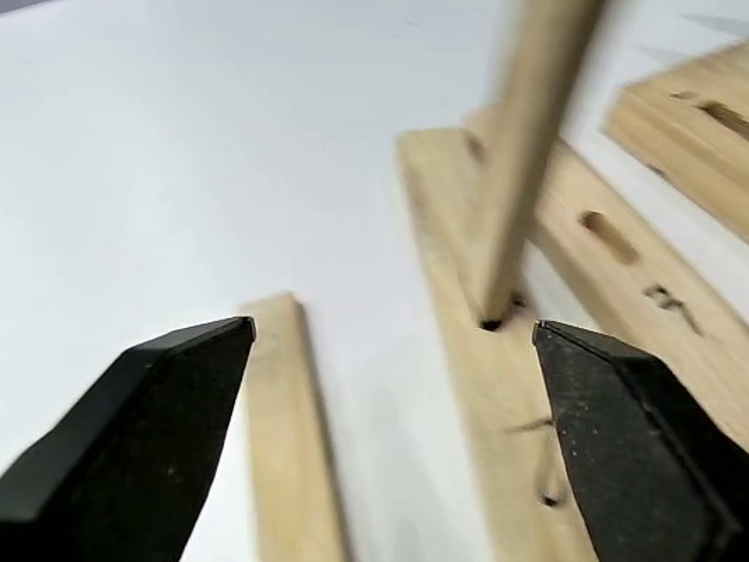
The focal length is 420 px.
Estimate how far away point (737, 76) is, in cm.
21.6
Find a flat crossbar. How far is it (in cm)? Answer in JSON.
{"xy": [300, 461], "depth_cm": 14.3}
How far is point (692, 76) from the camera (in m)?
0.218
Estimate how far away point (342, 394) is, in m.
0.167
